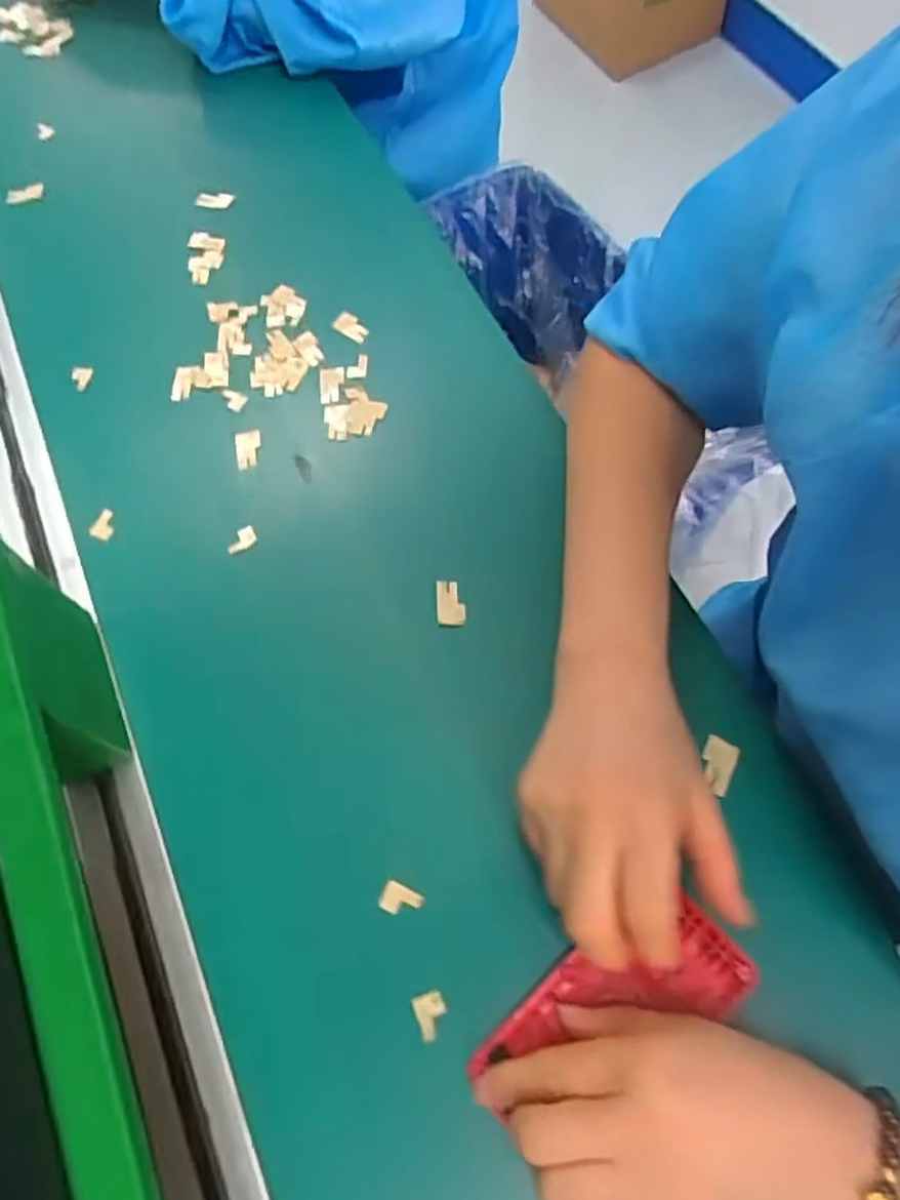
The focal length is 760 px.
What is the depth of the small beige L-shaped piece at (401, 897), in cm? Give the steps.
Endpoints: (383, 887), (421, 907)
True size: about 2.0 cm
Apparent size = sqrt((421 - 383)^2 + (907 - 887)^2) = 43 px
Depth = focal length * true size / apparent size = 760 * 2.0 / 43 = 35.3 cm
